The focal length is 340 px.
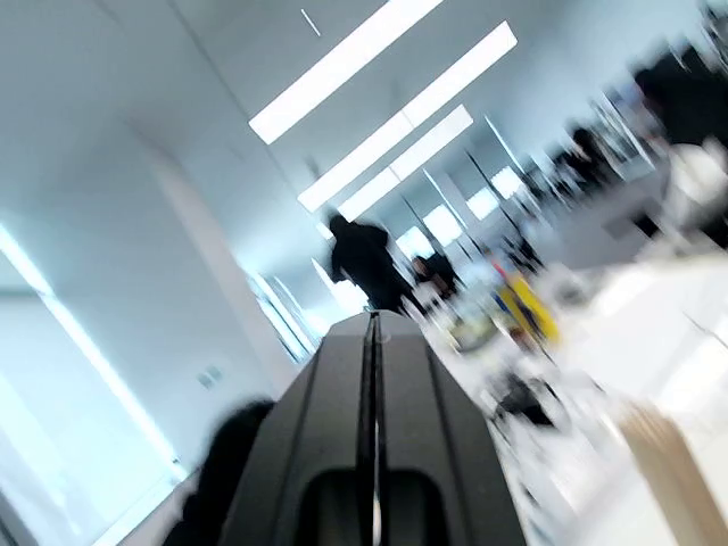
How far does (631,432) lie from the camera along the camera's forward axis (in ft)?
0.687

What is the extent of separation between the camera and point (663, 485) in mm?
203

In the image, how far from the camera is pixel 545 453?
0.543m

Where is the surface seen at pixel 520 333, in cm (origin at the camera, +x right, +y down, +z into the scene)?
(45.0, 10.6, 103.9)

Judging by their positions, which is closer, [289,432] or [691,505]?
[289,432]

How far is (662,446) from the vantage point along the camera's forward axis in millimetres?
194

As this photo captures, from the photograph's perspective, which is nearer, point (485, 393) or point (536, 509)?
point (536, 509)

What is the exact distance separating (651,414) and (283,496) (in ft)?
0.769

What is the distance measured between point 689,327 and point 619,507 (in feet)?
1.212

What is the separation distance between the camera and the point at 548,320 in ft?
3.003

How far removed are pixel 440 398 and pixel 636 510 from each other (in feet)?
1.664

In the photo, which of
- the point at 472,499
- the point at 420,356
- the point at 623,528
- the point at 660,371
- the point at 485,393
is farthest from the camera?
the point at 485,393

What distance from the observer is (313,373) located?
71 mm

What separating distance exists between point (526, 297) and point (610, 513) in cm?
57.2

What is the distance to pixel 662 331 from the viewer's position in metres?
0.638

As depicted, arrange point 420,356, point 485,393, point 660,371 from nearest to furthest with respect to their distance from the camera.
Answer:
point 420,356, point 660,371, point 485,393

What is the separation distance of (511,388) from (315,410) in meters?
0.787

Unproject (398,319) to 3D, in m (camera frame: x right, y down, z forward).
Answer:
(0.007, 0.005, 0.087)

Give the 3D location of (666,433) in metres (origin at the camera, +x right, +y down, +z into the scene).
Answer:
(0.168, 0.077, 0.195)

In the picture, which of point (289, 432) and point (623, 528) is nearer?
point (289, 432)

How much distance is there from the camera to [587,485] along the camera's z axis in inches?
18.13

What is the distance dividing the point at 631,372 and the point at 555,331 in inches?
12.57

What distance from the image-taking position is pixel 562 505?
0.453m
